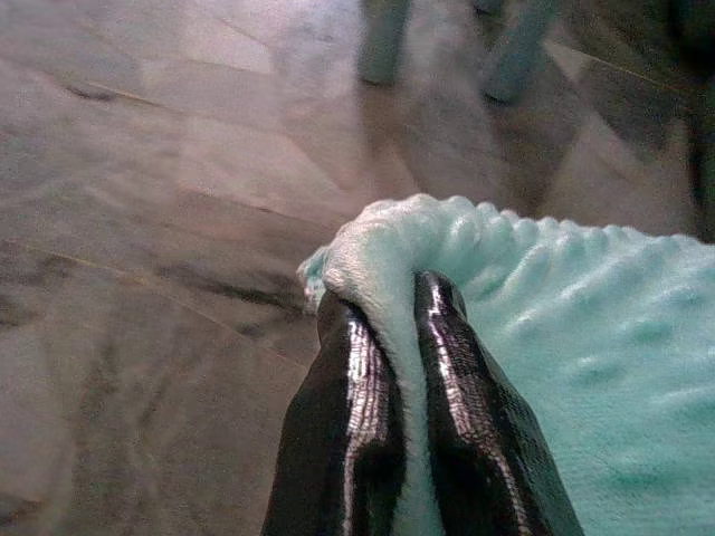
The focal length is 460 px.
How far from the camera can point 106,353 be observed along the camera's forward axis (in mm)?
632

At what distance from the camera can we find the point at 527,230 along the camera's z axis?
0.421 ft

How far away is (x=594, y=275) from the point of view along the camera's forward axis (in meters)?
0.120

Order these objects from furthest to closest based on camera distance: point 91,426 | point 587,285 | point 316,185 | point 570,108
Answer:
point 570,108
point 316,185
point 91,426
point 587,285

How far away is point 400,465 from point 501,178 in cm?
85.9

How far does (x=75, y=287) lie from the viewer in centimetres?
66.8

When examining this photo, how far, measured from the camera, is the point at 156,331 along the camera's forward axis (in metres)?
0.653

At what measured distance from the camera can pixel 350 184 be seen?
0.812m

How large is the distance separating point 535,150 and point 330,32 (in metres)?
0.485

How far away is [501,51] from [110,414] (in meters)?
0.900

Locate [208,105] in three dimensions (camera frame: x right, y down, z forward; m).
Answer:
(-0.287, -0.302, 0.843)

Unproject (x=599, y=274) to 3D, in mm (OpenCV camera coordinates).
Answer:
(63, 2, 121)

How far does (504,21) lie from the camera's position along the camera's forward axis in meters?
1.026

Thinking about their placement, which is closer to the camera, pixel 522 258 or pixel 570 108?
pixel 522 258

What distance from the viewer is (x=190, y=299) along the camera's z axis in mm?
679

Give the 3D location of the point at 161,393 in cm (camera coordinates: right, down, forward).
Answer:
(-27.7, 17.3, 62.5)

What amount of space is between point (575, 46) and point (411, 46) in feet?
1.271

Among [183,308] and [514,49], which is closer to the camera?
[183,308]

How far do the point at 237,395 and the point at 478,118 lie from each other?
68.0cm

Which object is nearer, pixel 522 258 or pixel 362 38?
pixel 522 258

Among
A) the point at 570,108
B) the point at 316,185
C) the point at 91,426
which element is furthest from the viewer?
the point at 570,108

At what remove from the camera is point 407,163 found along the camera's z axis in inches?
33.16

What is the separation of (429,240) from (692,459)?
0.065 metres
